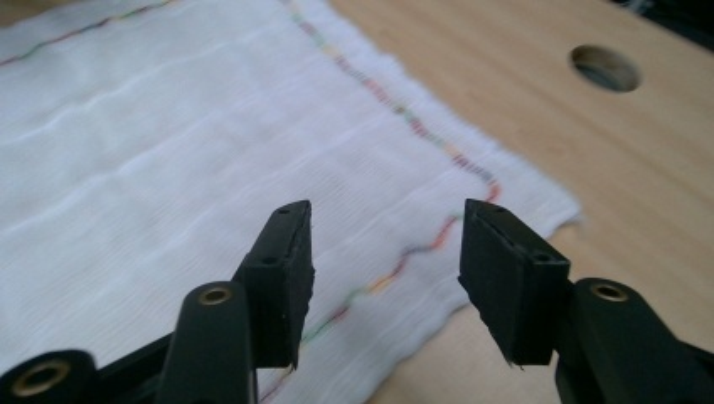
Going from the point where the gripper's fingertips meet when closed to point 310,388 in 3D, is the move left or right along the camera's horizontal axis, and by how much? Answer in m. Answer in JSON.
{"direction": "left", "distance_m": 0.026}

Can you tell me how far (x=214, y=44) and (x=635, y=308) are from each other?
24.3 cm

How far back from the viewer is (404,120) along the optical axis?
21.0 centimetres

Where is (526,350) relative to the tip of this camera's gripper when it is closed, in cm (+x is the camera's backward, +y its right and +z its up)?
(3.9, 2.6, -2.4)

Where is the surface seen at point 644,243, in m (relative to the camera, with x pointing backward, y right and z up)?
(-0.183, 0.145, -0.021)

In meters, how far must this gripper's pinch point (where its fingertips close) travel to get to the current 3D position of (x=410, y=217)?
0.07

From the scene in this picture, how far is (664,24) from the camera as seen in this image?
4.992 ft

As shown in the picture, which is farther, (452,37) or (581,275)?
(452,37)

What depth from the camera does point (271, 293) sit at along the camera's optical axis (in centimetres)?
7.0

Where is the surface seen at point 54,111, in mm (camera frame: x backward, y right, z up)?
(-188, -156, 46)

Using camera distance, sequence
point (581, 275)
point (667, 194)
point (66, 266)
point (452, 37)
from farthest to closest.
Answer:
point (452, 37) > point (667, 194) > point (581, 275) > point (66, 266)

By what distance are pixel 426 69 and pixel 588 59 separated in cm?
12.6

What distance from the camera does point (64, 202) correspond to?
0.16 m

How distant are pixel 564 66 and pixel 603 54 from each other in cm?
4.1

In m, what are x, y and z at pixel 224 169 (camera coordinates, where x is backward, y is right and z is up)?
(-0.180, -0.065, 0.016)

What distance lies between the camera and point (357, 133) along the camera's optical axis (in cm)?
20.1

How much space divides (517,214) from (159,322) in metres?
0.17

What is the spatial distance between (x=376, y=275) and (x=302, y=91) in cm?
11.7

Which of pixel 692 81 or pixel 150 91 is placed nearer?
pixel 150 91

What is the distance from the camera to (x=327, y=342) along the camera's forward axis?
0.475ft

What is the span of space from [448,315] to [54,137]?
0.677 ft

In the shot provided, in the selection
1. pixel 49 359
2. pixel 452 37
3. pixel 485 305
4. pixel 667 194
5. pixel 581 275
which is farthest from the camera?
pixel 452 37

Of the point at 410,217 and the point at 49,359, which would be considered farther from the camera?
the point at 410,217

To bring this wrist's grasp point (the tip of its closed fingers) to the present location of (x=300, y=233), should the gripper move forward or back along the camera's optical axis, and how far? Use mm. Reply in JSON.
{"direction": "back", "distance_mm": 27}

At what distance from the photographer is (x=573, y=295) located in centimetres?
6.7

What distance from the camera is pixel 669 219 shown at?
19.2cm

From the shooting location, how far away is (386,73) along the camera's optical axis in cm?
22.9
